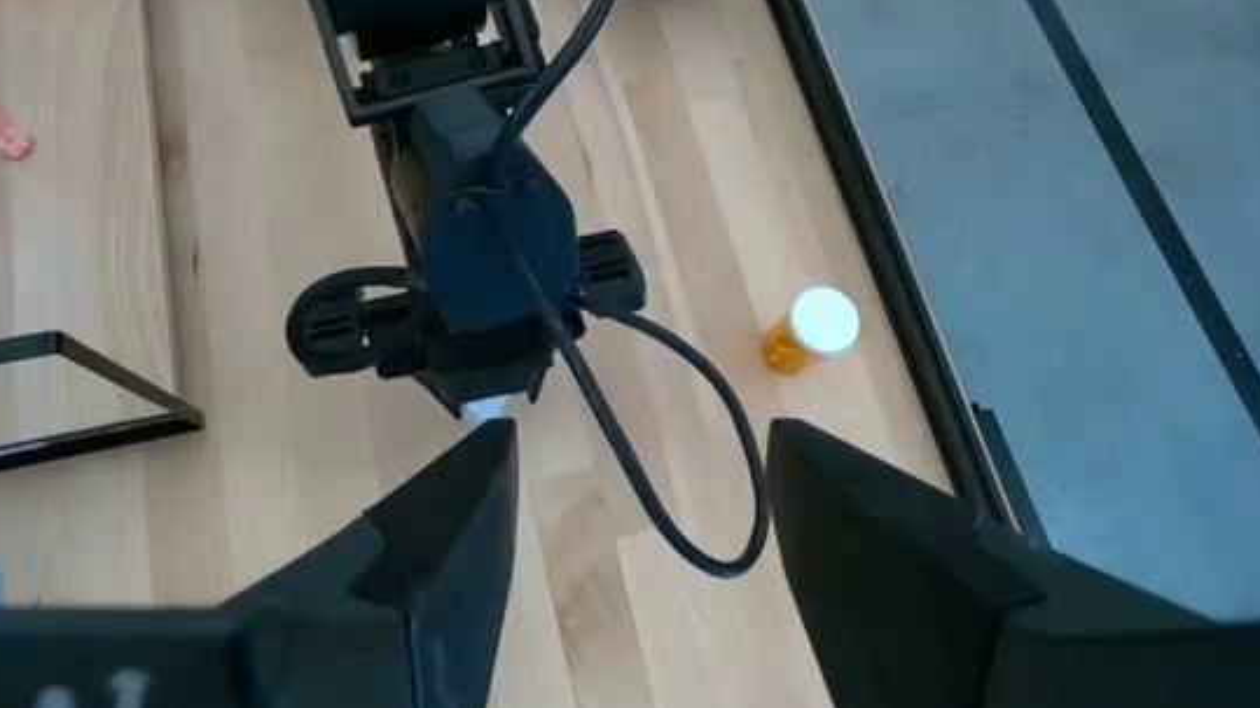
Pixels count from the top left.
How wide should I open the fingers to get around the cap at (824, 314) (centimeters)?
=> 5cm
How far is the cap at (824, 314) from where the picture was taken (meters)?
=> 0.49m
